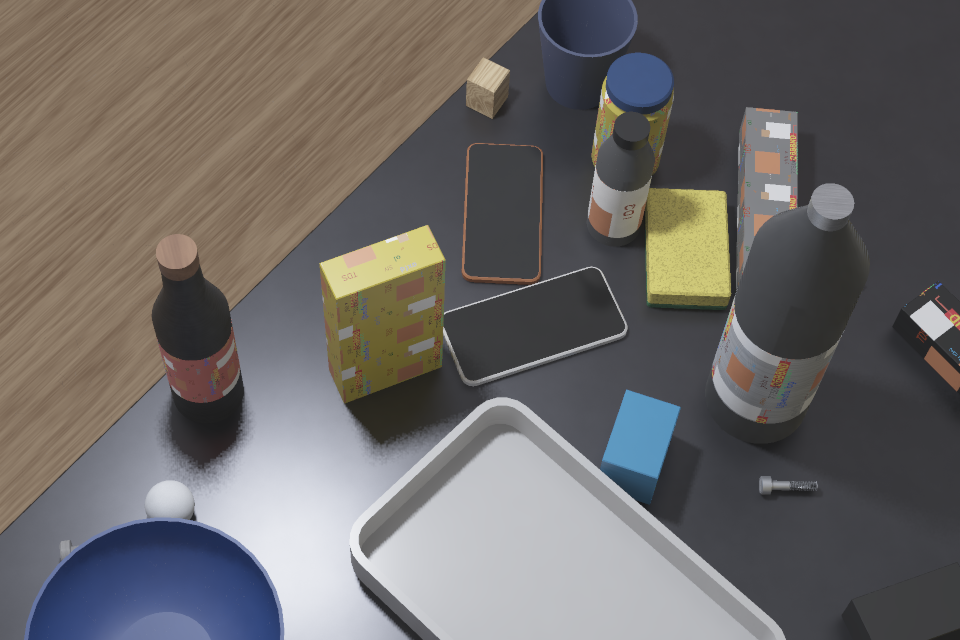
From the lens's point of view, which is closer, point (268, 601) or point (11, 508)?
point (268, 601)

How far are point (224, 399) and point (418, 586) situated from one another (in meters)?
0.222

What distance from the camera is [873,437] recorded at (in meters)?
1.485

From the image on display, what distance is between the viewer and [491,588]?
4.612ft

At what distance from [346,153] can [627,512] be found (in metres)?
1.263

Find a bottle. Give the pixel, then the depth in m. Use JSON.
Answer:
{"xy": [621, 182], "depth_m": 1.476}

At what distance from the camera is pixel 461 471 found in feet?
4.769

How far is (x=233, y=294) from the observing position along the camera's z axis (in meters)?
2.453

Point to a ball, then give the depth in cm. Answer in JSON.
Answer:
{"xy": [170, 501], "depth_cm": 139.3}

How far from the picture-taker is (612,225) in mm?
1537

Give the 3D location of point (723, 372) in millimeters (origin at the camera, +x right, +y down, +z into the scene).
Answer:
(198, 43, 1425)

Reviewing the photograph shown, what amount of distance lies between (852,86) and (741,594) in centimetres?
54.4

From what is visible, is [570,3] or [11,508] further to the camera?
[11,508]

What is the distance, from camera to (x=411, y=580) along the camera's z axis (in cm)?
140.6

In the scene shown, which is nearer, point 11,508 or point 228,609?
point 228,609

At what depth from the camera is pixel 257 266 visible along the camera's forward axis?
97.48 inches

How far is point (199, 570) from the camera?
4.550 feet

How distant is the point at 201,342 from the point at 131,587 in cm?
20.7

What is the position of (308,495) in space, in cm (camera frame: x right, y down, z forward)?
(-14.1, 14.4, 144.2)
